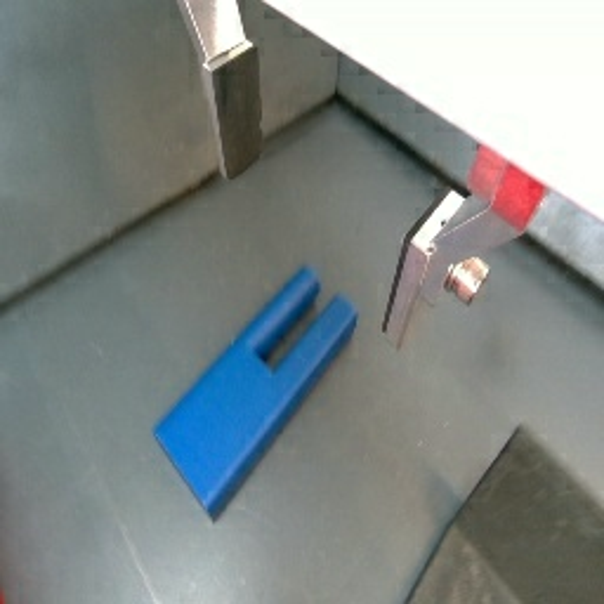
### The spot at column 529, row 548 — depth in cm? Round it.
14 centimeters

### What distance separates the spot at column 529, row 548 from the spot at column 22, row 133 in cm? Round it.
27 centimeters

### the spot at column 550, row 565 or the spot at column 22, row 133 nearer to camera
The spot at column 550, row 565

